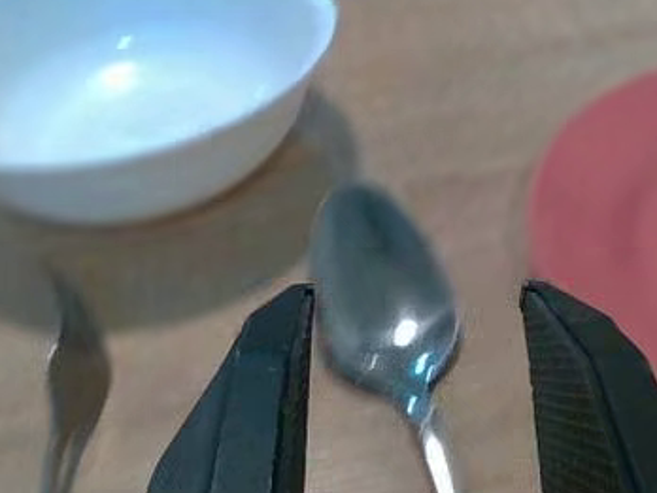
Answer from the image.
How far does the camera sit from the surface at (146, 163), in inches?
The surface at (146, 163) sits about 7.7 in away.

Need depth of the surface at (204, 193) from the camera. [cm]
It's roughly 22.3 cm from the lens.

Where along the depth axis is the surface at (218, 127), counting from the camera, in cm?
The surface at (218, 127) sits about 19.0 cm away.

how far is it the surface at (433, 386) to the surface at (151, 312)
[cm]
My estimate is 8.1 cm.

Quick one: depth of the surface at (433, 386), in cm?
Close to 18.9 cm.

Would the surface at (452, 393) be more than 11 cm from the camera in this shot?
yep

